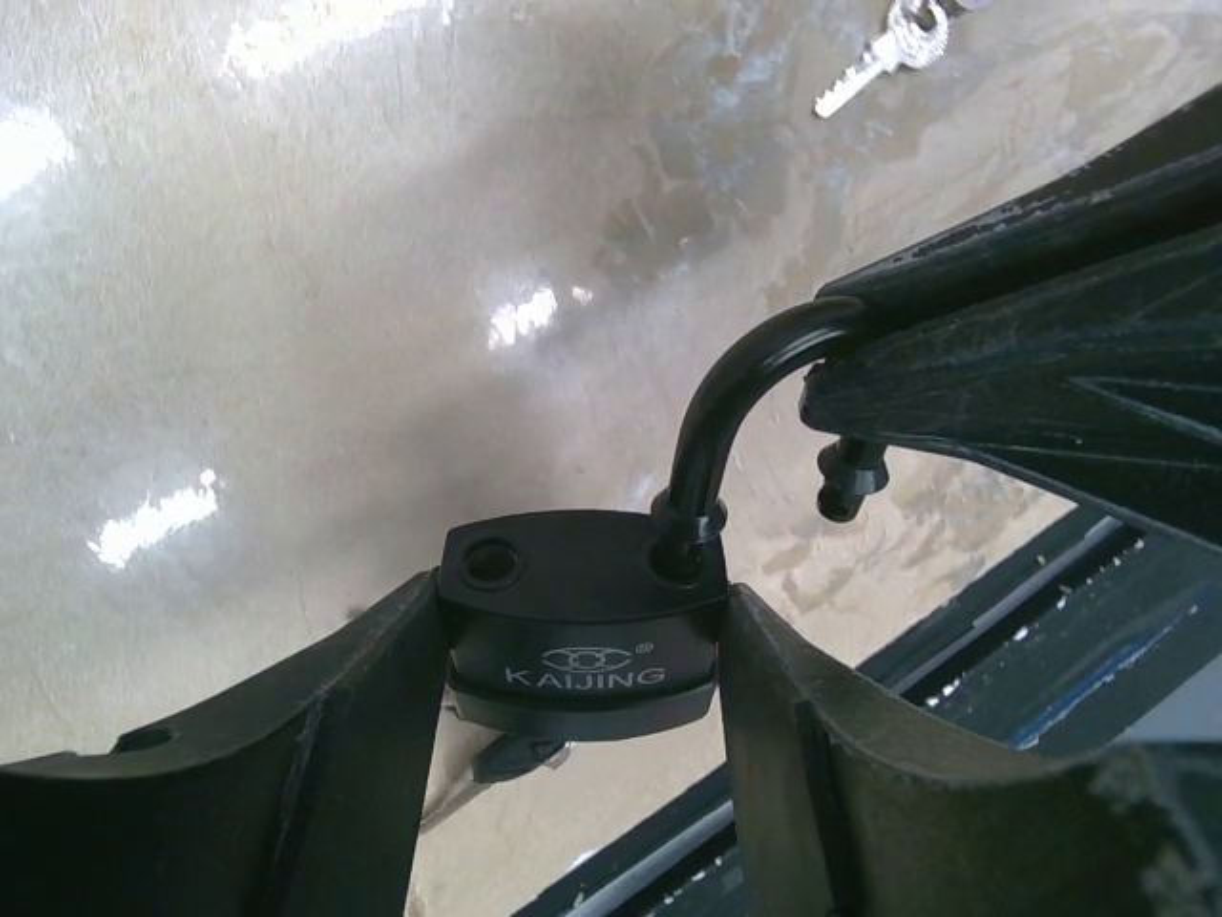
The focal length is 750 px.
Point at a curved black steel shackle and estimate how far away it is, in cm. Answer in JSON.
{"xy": [808, 333], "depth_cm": 10.6}
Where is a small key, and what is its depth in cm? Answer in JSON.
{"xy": [909, 46], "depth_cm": 19.9}
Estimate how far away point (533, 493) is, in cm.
20.5
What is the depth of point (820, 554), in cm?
25.8
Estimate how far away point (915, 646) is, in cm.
29.7
